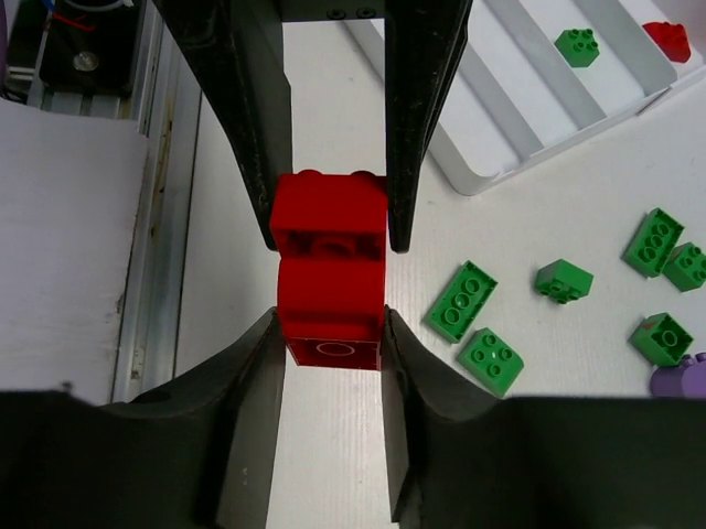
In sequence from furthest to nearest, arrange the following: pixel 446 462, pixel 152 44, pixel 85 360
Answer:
pixel 152 44
pixel 85 360
pixel 446 462

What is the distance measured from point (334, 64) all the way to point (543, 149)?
21.0cm

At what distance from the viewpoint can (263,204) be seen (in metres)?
0.127

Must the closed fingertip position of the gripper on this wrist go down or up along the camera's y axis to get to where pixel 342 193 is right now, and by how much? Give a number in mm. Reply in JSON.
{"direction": "up", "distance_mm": 39}

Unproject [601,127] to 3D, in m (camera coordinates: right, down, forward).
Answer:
(0.243, -0.141, 0.418)

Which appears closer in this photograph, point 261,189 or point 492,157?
point 261,189

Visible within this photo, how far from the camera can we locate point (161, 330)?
32.1 cm

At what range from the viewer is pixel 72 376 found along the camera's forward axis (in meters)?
0.297

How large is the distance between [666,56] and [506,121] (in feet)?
0.612

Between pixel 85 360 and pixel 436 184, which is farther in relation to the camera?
pixel 436 184

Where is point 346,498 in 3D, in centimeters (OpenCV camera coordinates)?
(-0.5, 16.2, 30.6)

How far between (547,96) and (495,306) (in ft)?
0.768

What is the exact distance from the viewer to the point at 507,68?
1.444 ft

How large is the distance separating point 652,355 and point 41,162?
528 millimetres

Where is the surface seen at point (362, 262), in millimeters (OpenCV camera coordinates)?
(3, -2, 128)

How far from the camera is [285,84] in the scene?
140 mm

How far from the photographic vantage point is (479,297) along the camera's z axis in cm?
35.7

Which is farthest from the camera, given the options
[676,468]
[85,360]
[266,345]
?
[85,360]

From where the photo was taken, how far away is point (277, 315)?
135 millimetres

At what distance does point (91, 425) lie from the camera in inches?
1.65

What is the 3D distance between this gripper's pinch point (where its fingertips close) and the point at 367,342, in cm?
2.0

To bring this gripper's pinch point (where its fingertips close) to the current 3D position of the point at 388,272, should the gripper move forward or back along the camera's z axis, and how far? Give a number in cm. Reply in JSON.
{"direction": "forward", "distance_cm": 21.0}

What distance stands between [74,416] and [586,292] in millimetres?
375

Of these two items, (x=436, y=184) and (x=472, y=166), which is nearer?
(x=472, y=166)

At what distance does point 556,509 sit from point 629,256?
17.10 inches

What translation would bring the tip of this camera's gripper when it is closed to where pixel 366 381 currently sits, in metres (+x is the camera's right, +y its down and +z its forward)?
(0.017, 0.069, 0.182)

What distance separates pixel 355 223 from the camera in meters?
0.119
